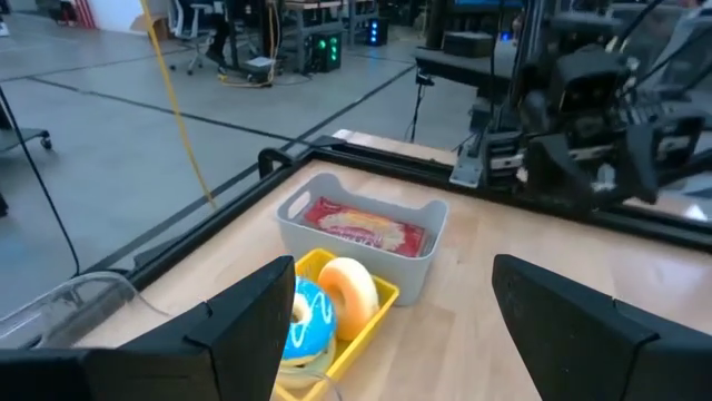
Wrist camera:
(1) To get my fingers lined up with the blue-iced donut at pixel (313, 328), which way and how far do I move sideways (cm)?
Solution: Left 5.1 centimetres.
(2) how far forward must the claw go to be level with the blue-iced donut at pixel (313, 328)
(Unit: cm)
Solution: 16.3 centimetres.
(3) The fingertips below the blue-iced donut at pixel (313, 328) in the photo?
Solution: No.
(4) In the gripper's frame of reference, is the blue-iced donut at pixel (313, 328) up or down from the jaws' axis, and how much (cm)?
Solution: Down 15.4 centimetres.
